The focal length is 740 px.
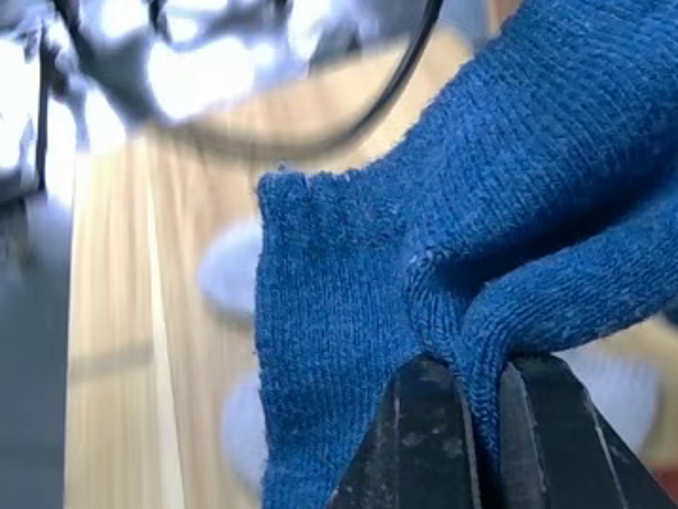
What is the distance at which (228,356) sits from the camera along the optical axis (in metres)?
0.354

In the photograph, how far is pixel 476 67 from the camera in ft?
0.374

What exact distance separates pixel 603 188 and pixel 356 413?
46 mm

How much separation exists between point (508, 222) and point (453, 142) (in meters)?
0.019

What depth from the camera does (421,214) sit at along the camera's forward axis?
4.28 inches

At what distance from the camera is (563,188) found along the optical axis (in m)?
0.094

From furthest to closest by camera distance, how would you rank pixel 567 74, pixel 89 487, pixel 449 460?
pixel 89 487, pixel 567 74, pixel 449 460

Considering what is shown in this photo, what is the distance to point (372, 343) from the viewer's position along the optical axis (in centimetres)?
10.8

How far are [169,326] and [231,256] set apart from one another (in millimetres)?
54

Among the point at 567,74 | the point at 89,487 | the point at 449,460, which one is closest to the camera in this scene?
the point at 449,460

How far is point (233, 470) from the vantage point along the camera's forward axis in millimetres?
306

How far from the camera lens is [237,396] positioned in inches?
13.12

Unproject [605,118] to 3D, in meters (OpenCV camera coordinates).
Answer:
(0.033, -0.017, 0.090)

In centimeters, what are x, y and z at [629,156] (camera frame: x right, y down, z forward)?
(3.6, -1.2, 8.9)

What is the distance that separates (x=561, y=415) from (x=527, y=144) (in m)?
0.040

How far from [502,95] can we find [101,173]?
1.421 ft

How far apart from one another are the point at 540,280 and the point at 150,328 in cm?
31.1

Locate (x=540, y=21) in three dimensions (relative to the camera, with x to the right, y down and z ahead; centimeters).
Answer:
(2.8, -3.2, 10.2)

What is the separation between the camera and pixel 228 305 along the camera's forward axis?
1.245 ft

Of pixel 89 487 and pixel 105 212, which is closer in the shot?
pixel 89 487

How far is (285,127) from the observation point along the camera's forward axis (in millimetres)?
490

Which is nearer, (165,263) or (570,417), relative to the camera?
(570,417)

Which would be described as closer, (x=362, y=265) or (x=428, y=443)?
(x=428, y=443)
